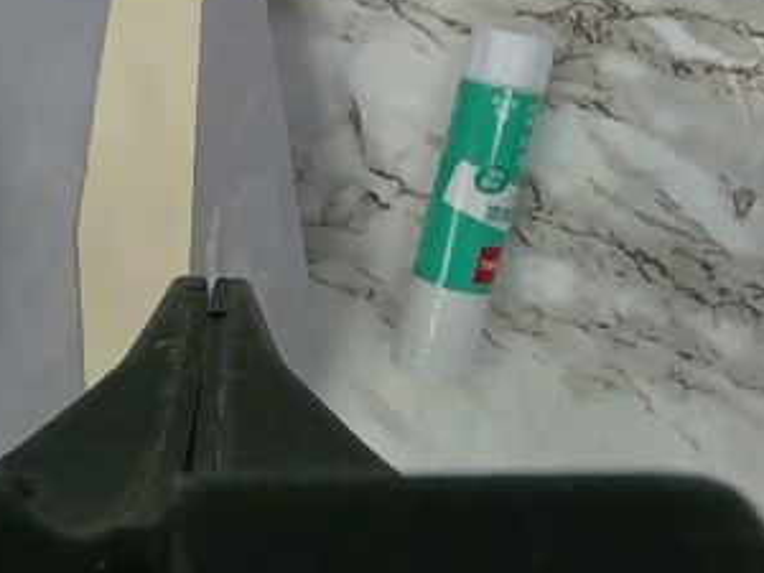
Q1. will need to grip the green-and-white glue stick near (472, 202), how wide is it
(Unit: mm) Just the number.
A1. 18

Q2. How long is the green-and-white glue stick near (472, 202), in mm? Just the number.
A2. 82

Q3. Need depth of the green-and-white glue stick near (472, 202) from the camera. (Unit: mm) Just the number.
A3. 225

